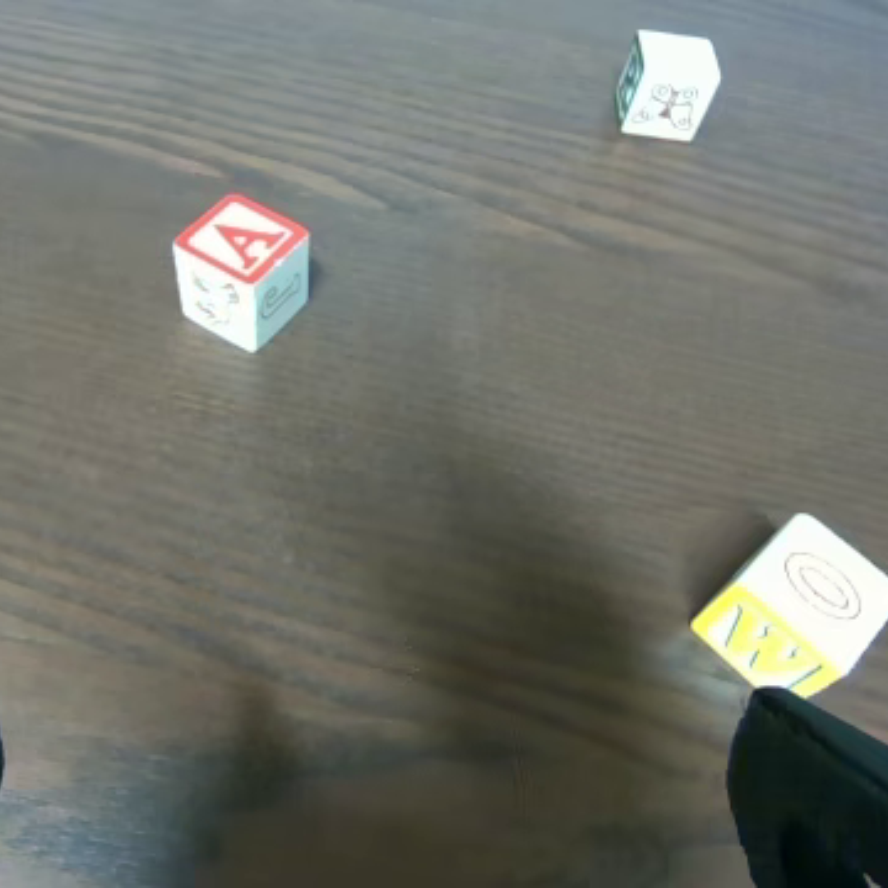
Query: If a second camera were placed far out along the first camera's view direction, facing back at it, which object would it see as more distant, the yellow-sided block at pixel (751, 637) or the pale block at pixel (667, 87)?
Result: the yellow-sided block
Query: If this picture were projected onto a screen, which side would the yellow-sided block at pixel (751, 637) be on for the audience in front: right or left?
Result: right
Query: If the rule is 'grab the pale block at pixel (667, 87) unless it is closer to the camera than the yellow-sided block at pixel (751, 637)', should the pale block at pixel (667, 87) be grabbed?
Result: yes
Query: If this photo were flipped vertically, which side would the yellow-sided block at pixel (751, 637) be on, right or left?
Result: right
